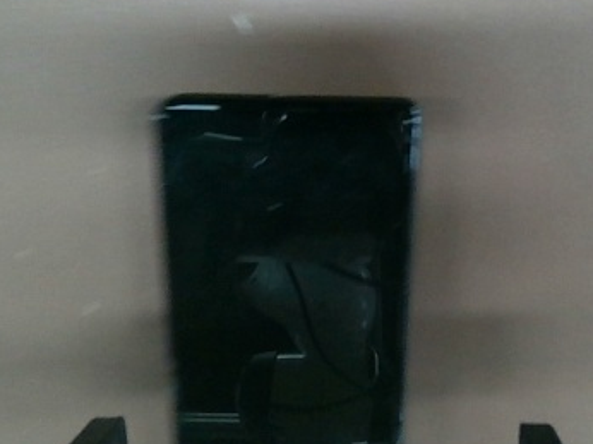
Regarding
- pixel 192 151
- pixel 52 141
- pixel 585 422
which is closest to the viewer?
pixel 192 151

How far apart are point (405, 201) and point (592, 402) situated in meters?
0.10

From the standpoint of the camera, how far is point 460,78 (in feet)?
0.58

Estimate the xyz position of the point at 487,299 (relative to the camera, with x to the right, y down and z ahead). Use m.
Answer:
(0.059, 0.024, 0.199)

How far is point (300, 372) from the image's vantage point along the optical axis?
0.18 m

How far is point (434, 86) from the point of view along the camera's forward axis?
0.587 ft

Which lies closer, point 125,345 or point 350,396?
point 350,396

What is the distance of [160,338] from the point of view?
0.21 m

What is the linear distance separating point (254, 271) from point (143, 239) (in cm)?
4.1

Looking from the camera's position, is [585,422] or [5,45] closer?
[5,45]

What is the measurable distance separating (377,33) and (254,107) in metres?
0.04

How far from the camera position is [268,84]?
7.16 inches

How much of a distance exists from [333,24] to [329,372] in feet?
0.31

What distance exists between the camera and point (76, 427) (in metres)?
0.22

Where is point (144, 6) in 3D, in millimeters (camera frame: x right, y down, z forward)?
(-39, -57, 177)

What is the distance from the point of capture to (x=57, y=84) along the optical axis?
18.5 centimetres

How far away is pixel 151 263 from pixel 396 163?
3.17 inches

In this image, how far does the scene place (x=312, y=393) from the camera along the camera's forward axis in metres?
0.19

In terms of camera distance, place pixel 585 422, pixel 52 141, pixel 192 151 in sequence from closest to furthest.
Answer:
pixel 192 151 → pixel 52 141 → pixel 585 422

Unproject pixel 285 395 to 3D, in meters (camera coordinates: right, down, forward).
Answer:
(-0.003, 0.048, 0.188)

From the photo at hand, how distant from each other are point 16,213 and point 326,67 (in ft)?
0.32

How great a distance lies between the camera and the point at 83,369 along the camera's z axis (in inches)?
8.43

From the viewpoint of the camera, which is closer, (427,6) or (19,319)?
(427,6)
